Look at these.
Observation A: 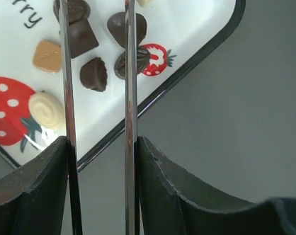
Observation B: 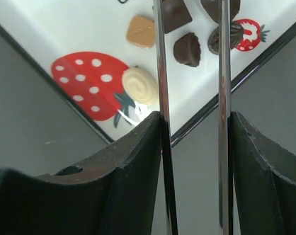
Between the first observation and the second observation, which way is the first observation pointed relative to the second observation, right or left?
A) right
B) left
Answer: A
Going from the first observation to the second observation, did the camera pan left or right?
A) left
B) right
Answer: A
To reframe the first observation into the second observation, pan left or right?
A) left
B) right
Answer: A
